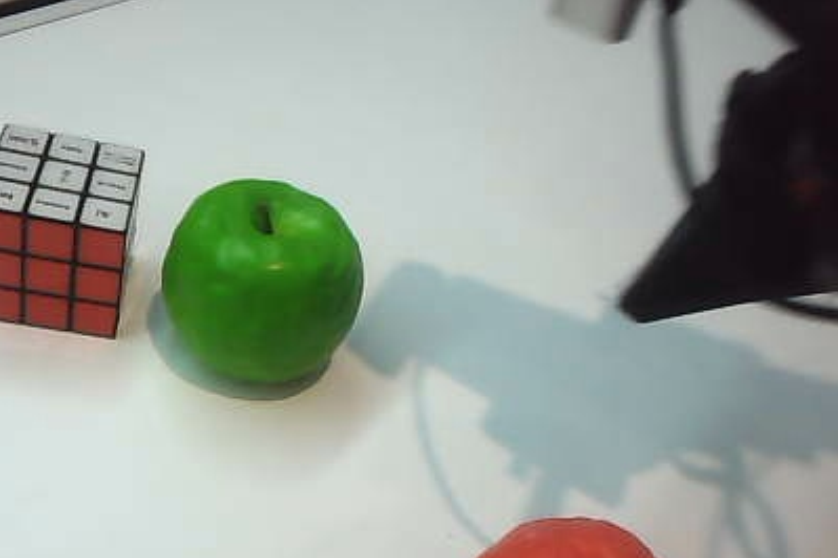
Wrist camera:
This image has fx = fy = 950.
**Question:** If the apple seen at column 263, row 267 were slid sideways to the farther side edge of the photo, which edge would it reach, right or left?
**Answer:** right

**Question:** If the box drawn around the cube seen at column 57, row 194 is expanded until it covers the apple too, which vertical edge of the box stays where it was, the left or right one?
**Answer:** left

